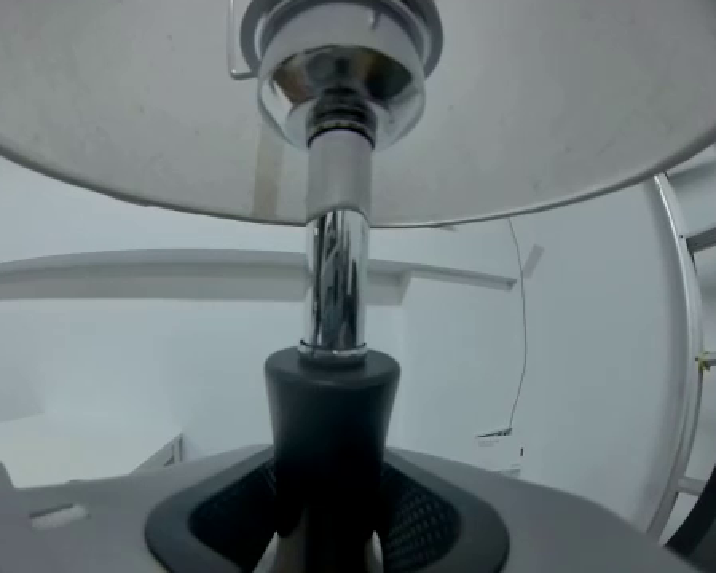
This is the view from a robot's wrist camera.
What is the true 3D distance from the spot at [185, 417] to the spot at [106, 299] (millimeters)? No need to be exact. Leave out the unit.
631
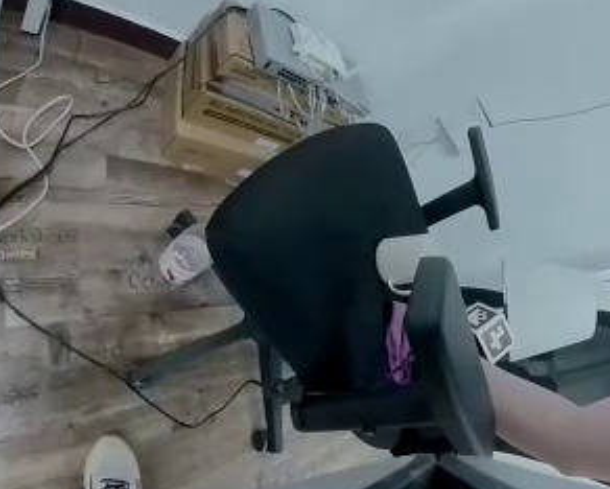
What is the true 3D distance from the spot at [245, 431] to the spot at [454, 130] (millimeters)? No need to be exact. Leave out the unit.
1414
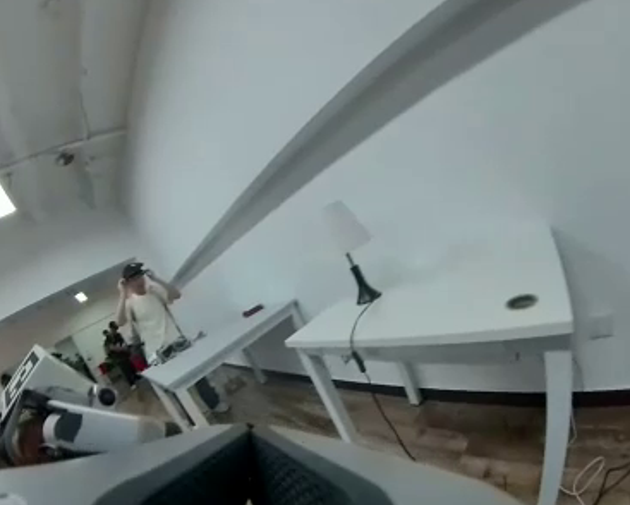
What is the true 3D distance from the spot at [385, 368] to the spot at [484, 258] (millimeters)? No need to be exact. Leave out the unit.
871
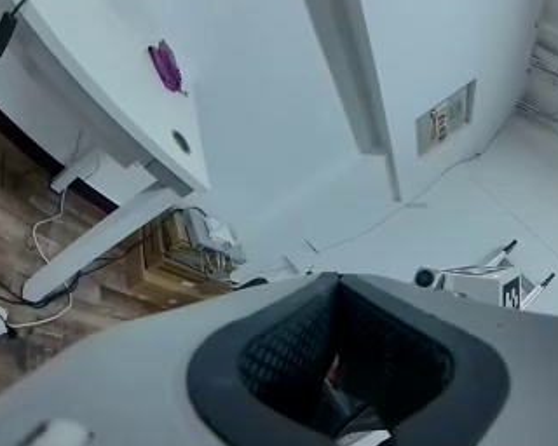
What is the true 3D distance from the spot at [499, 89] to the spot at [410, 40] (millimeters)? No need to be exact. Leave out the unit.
1192
